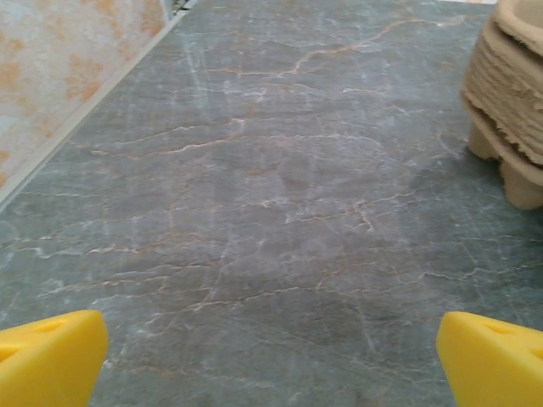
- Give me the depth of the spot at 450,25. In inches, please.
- 12.7 in
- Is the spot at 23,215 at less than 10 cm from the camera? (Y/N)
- N
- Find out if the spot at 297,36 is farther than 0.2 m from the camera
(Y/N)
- Y
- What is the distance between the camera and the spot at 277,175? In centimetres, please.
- 22.1 cm
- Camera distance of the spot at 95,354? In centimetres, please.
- 8.9 cm
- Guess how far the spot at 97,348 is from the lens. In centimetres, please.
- 9.0 cm
